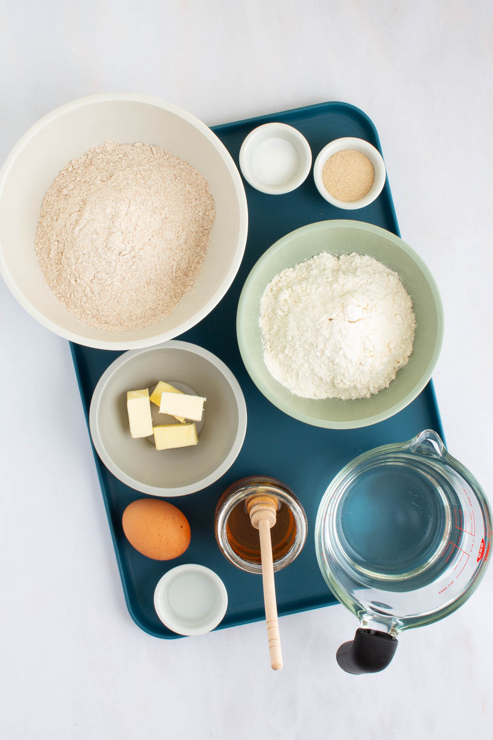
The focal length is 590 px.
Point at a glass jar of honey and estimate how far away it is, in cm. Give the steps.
Location: (247, 536)
Edge pixels: (217, 506), (304, 544)
Apparent size = √((304 - 217)² + (544 - 506)²) = 95 px
Physical size ≈ 8.1 cm
Distance = focal length · physical size / apparent size = 590 · 8.1 / 95 = 50.3 cm
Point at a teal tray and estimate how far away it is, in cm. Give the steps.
Location: (267, 421)
Edge pixels: (219, 628), (330, 103)
Apparent size = √((330 - 219)² + (628 - 103)²) = 537 px
Physical size ≈ 48.4 cm
Distance = focal length · physical size / apparent size = 590 · 48.4 / 537 = 53.2 cm
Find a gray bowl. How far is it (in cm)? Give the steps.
Location: (143, 451)
Edge pixels: (94, 445), (242, 394)
Apparent size = √((242 - 94)² + (445 - 394)²) = 157 px
Physical size ≈ 13.4 cm
Distance = focal length · physical size / apparent size = 590 · 13.4 / 157 = 50.4 cm
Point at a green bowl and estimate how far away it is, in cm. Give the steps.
Location: (344, 246)
Edge pixels: (322, 222), (367, 425)
Apparent size = √((367 - 322)² + (425 - 222)²) = 208 px
Physical size ≈ 17.1 cm
Distance = focal length · physical size / apparent size = 590 · 17.1 / 208 = 48.5 cm
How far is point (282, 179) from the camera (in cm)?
53.4
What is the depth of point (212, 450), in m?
0.51
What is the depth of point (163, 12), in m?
0.57
